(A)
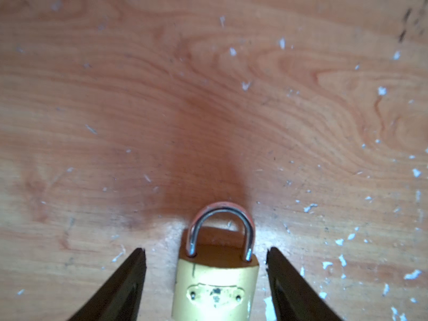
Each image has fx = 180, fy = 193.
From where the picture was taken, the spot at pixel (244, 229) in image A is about 11.8 cm away.
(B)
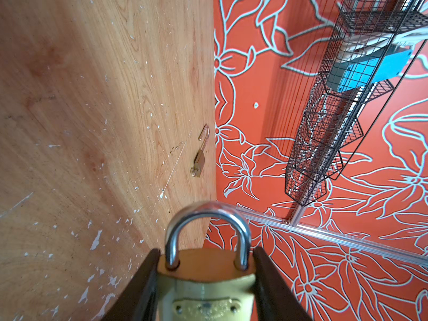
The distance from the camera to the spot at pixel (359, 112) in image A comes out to 10.9 cm.
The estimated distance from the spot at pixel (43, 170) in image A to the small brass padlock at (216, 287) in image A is 11.5 cm.
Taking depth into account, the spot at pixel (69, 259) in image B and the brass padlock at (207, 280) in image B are 16.2 cm apart.
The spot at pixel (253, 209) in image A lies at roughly 11.5 cm from the camera.
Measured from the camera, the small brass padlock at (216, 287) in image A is 10.1 cm away.
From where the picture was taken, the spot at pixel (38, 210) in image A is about 10.3 cm away.
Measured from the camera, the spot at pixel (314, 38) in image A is 9.8 cm away.
